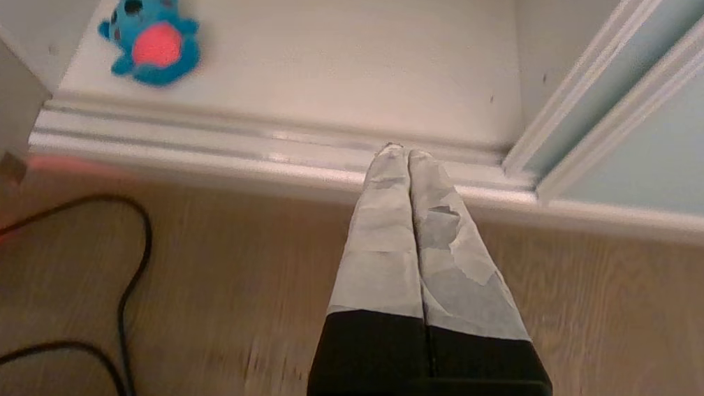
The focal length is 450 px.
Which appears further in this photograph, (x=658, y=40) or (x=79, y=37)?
(x=79, y=37)

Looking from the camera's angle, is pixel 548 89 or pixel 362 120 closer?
pixel 548 89

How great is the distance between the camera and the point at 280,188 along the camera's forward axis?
73.9 centimetres

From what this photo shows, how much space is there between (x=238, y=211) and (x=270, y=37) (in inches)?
12.13

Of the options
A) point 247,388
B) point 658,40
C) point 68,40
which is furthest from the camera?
point 68,40

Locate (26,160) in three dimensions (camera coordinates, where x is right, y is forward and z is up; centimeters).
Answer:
(-52.5, 72.8, 6.1)

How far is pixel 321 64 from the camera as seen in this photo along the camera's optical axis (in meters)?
0.764

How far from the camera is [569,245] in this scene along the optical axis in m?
0.748

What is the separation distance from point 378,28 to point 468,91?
7.92 inches

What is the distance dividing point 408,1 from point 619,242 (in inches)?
22.54

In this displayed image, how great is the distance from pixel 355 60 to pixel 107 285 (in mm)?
533

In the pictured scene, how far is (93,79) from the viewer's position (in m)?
0.730

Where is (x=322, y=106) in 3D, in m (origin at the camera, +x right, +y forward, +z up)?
(-0.048, 0.734, 0.150)

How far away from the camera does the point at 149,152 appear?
2.288 feet

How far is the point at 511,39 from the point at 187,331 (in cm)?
73.6

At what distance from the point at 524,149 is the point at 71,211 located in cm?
71.0

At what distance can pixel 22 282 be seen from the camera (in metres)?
0.680

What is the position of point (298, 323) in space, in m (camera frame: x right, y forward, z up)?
(-0.080, 0.678, -0.187)

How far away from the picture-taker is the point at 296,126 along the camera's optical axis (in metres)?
0.724

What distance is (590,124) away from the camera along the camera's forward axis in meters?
0.557

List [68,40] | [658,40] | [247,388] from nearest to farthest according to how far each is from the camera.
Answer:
[658,40]
[247,388]
[68,40]

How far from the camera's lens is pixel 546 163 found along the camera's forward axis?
25.78 inches
